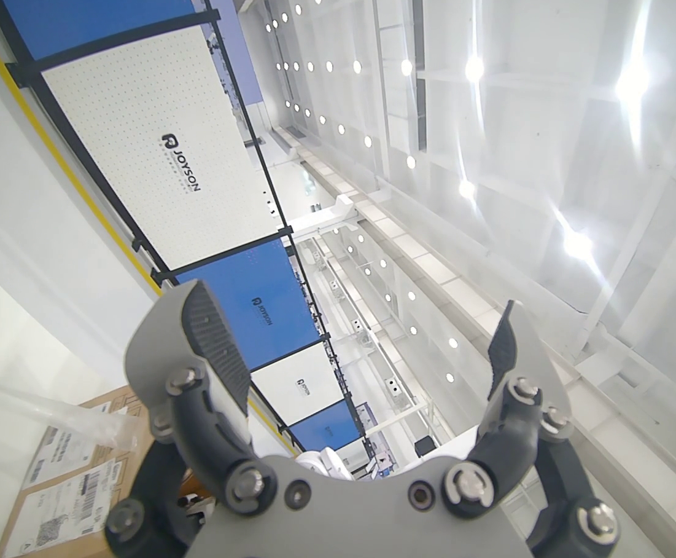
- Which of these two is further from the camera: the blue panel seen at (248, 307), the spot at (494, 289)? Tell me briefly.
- The spot at (494, 289).
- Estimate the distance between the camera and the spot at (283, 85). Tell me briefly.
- About 50.3ft.
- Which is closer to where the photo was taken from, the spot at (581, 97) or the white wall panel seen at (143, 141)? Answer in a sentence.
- It looks like the white wall panel seen at (143, 141) is nearer.
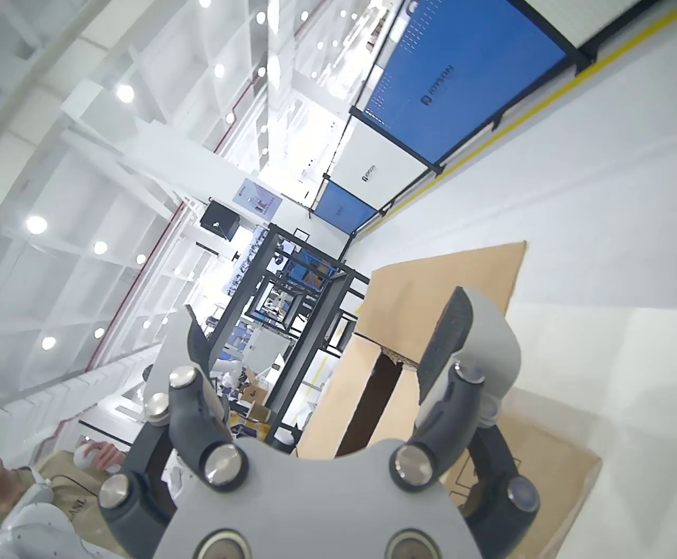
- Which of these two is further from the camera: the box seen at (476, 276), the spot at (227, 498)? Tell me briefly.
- The box seen at (476, 276).
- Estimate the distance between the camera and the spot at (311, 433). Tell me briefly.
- About 1.4ft.
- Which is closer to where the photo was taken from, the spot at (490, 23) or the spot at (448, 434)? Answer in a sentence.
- It looks like the spot at (448, 434) is nearer.
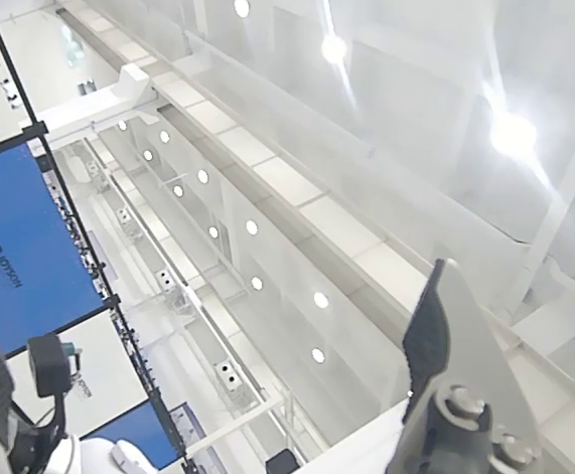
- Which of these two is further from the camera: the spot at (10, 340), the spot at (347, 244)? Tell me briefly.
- The spot at (347, 244).
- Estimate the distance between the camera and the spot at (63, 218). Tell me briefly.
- About 9.3ft.
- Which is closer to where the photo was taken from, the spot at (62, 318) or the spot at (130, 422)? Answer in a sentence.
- It looks like the spot at (62, 318) is nearer.
